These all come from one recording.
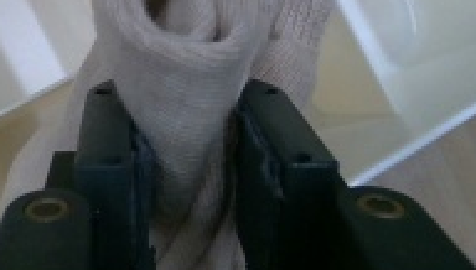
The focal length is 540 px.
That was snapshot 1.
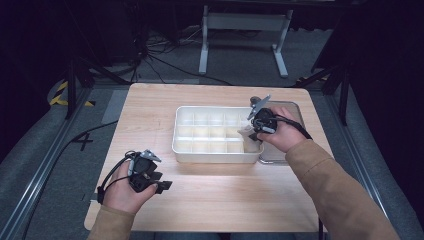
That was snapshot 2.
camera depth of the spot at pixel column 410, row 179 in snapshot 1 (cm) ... 24.1
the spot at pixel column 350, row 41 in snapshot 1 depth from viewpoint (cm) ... 18.3
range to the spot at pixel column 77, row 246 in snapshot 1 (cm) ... 6.0
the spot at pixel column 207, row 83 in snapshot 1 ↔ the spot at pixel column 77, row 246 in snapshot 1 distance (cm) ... 3.2
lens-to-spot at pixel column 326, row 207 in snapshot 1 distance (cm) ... 7.7
